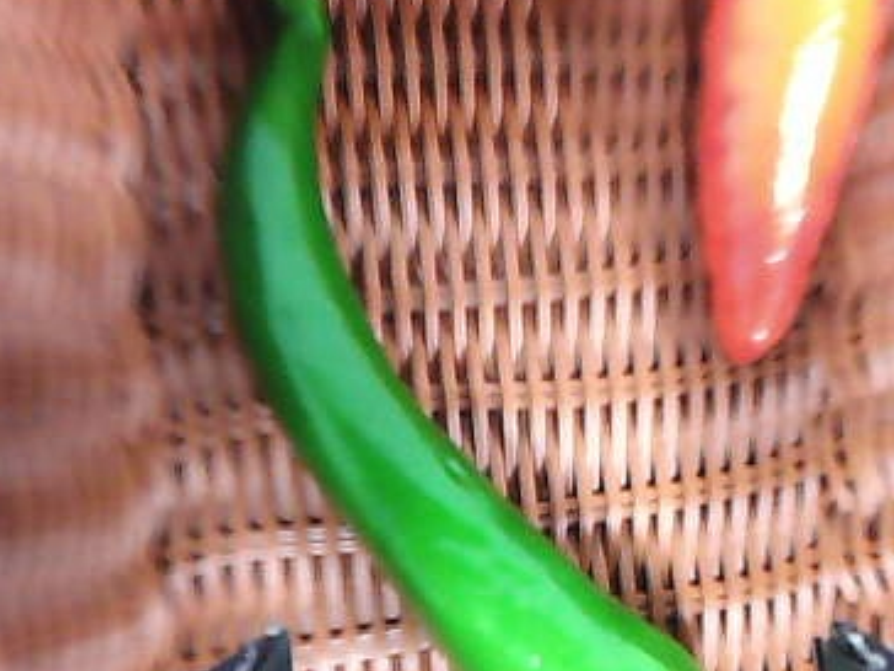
Measuring distance in pixels from the image's bottom edge, which of the glossy green pepper located at column 418, row 512 or the red-orange carrot is closer?
the glossy green pepper
Suppose the image is cut in two down the middle and only the left piece is saved. Is the red-orange carrot in the saved piece?
no
To approach the red-orange carrot from its side facing toward the gripper, should you come in from the left or right, in the camera's view?
left
Pulling a blind down over this picture from the top, which disappears first: the glossy green pepper located at column 418, row 512 or the red-orange carrot?
the red-orange carrot
